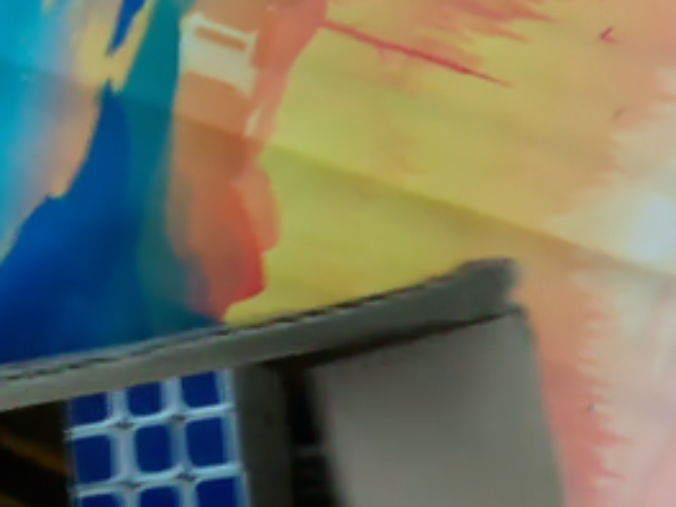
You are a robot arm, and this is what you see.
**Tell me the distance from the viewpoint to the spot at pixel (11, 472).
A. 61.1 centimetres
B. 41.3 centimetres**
B. 41.3 centimetres

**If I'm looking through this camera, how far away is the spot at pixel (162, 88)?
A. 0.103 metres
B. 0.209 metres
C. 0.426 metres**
C. 0.426 metres

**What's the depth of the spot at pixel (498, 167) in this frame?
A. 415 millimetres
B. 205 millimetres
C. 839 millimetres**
A. 415 millimetres

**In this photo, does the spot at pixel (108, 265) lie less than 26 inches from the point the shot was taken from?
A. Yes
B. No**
A. Yes

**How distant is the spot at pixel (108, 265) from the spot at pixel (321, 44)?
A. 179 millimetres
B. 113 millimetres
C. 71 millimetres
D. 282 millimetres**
B. 113 millimetres

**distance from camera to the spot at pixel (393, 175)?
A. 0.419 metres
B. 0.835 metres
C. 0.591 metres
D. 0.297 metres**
A. 0.419 metres

